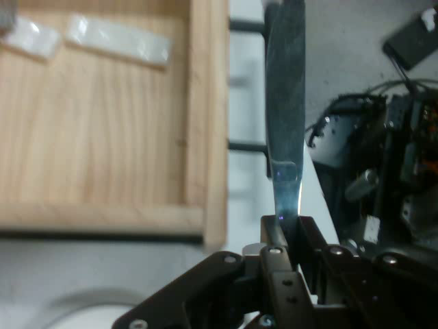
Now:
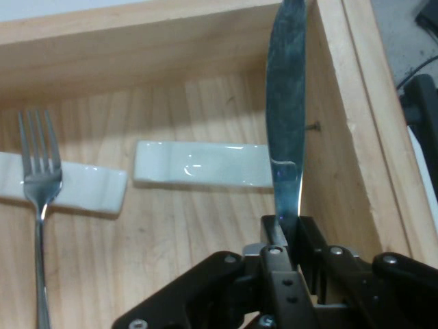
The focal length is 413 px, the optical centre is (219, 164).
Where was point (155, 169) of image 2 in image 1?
[80, 35]
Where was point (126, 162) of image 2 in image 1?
[62, 28]
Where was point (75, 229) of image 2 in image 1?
[15, 63]
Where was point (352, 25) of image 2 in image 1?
out of view
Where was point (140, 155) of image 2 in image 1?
[73, 24]
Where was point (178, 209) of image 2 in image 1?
[90, 66]
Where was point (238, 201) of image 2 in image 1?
[134, 69]
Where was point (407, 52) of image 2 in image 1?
[368, 72]
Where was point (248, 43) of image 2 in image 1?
out of view
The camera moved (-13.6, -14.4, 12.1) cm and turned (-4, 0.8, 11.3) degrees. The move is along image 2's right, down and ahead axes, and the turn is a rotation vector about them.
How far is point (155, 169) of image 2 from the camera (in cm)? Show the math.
Match in image 1: (80, 35)
Lens distortion: small
Corrected for the turn = (80, 35) rotated by (4, -0.8, -11.3) degrees = (44, 34)
Parallax in y = 34 - 169 = -135 px
Pixels from centre = 34 - 164 = -130 px
Depth = (focal length * move down - pixels from centre * move ahead) / parallax = (413 * (-14.4) - (-130) * 12.1) / (-135) = (-5947.2 - (-1573)) / (-135) = -4374.2 / (-135) = 32.4 cm
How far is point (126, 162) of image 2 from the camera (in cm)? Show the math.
Match in image 1: (62, 28)
Lens distortion: small
Corrected for the turn = (62, 28) rotated by (4, -0.8, -11.3) degrees = (24, 30)
Parallax in y = 30 - 162 = -132 px
Pixels from centre = 30 - 164 = -134 px
Depth = (focal length * move down - pixels from centre * move ahead) / parallax = (413 * (-14.4) - (-134) * 12.1) / (-132) = (-5947.2 - (-1621.4)) / (-132) = -4325.8 / (-132) = 32.8 cm
